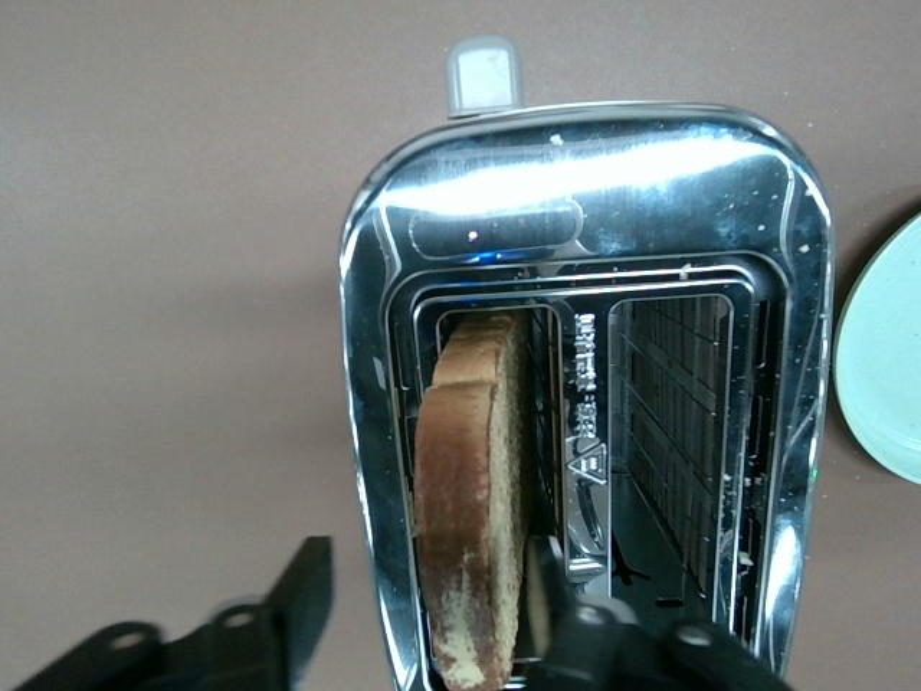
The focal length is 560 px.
Would someone who claims the toaster at column 656, row 233 lies right of the image centre be mistaken?
A) yes
B) no
B
From the camera's angle, does the bread slice at column 471, row 431 head right if it's pushed at the toaster at column 656, row 233?
A) no
B) yes
B
If pixels are streamed from the bottom row upward, does the toaster at column 656, row 233 arrive before the bread slice at column 471, row 431?
A) yes
B) no
B
